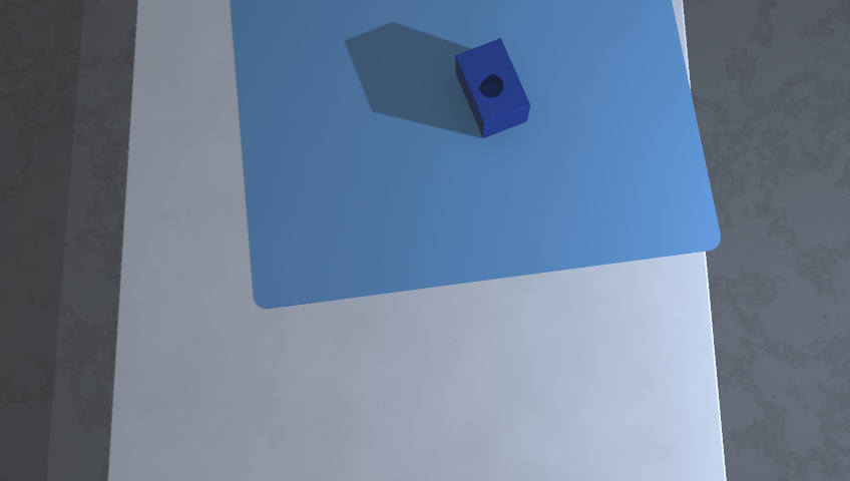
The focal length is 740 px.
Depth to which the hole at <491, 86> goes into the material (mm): 19 mm
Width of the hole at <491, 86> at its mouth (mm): 22 mm
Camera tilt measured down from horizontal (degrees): 78°
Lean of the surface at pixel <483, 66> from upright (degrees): 90°
